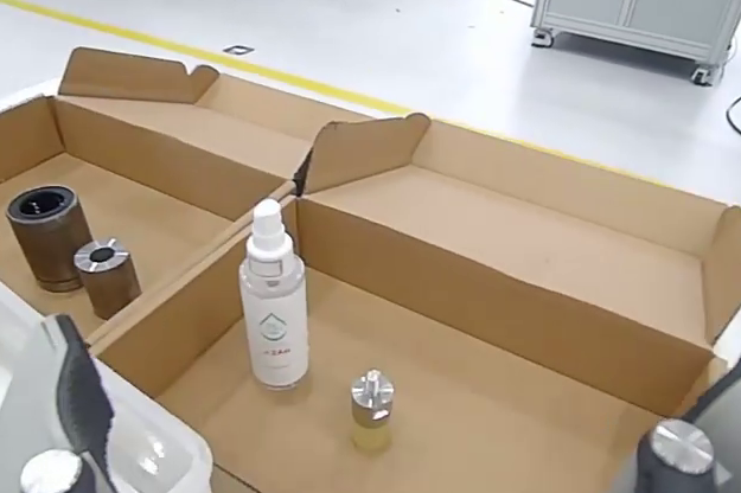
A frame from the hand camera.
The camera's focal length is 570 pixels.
The spray bottle is approximately 39 mm in width.
